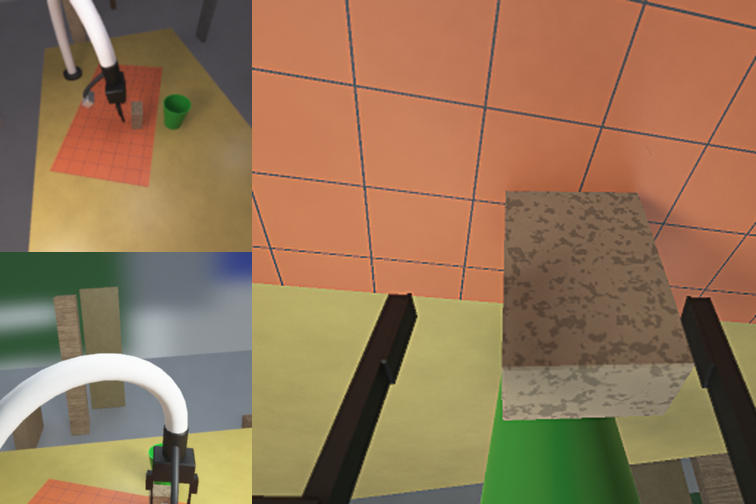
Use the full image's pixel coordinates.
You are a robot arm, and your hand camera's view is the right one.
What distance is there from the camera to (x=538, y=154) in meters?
0.173

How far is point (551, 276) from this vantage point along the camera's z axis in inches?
6.04

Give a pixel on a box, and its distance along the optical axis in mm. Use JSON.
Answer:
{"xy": [586, 309], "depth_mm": 143}

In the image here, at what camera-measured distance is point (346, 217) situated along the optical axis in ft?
0.664

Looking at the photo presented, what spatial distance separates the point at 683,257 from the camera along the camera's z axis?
0.718 feet

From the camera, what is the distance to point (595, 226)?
17.1 centimetres

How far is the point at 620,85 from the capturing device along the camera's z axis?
0.149 metres

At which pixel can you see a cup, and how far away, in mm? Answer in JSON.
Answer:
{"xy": [557, 488], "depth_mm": 206}
